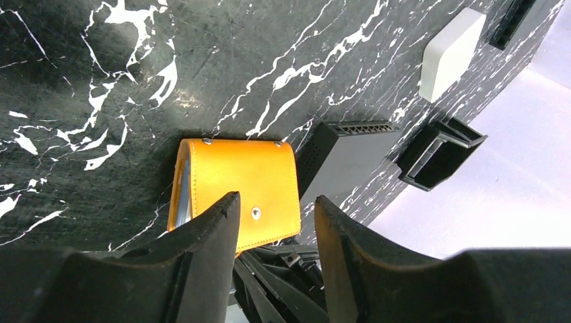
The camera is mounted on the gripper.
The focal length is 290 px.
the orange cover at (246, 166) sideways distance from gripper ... Left: 0.02 m
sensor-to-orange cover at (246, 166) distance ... 0.22 m
